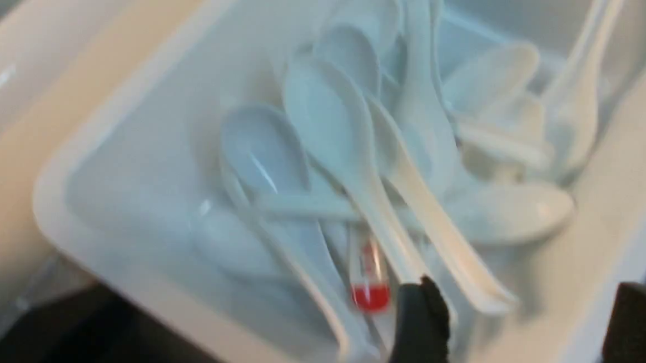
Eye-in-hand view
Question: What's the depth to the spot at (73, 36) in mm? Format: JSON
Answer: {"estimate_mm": 260}

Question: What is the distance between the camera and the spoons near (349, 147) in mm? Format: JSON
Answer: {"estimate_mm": 259}

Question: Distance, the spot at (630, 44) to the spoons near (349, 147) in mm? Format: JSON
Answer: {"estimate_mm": 169}

